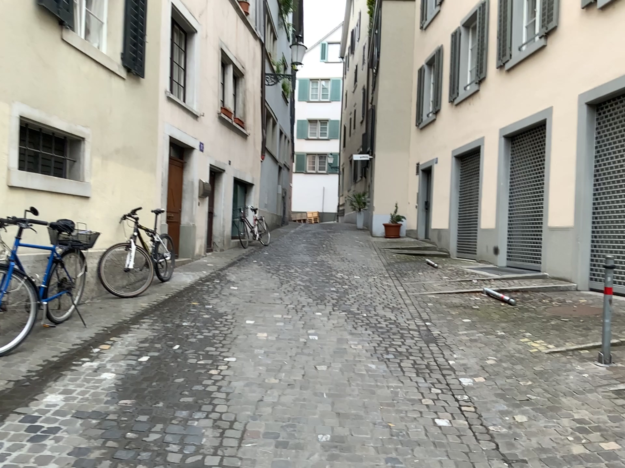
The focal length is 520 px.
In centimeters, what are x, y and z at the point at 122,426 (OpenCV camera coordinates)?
(-104, 108, 292)

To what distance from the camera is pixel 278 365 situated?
4.05 metres

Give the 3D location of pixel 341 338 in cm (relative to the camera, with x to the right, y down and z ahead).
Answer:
(32, 99, 489)

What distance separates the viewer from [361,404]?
3369mm

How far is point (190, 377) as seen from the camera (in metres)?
3.71

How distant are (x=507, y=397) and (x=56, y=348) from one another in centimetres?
345

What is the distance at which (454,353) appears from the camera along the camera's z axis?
4.48 meters

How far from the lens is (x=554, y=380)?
149 inches

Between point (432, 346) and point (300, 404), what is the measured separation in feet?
5.93

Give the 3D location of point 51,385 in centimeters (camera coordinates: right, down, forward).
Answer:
(-170, 101, 346)

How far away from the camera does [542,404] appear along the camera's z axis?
134 inches

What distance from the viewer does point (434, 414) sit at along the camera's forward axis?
3.26m

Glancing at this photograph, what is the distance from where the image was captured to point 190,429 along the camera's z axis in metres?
2.93

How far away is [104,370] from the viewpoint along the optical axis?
3.78m
